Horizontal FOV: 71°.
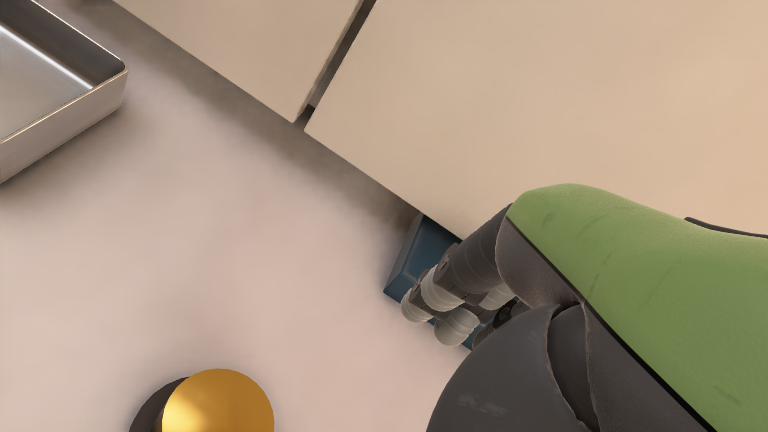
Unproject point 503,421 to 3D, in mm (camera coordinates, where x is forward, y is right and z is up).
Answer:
(85, 19, -32)

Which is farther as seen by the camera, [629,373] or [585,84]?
[585,84]

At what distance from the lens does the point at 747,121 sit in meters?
0.337

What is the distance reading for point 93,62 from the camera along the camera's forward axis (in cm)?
39.5

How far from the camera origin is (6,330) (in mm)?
282

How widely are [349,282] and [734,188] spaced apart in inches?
10.97

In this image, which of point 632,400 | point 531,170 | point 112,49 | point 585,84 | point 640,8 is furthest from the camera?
point 112,49

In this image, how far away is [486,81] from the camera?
0.371 m

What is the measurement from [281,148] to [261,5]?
5.04 inches

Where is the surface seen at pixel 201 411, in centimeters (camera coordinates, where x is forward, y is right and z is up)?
(26.2, -8.9, -9.5)

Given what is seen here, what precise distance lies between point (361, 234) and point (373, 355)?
0.111 m

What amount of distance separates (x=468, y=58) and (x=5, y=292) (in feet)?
1.019

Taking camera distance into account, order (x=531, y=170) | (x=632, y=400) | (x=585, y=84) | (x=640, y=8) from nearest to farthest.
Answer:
(x=632, y=400) → (x=640, y=8) → (x=585, y=84) → (x=531, y=170)

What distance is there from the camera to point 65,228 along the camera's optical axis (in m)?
0.332

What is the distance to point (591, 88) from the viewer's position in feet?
1.158

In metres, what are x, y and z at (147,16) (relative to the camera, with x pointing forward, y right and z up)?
(0.420, -0.184, 0.155)

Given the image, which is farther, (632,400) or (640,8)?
(640,8)

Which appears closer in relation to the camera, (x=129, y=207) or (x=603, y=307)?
(x=603, y=307)

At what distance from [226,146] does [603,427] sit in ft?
1.353

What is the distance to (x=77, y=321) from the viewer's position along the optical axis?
30.3cm

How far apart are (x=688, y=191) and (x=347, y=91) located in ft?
0.831

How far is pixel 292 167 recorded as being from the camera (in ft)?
1.538

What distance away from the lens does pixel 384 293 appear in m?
0.431
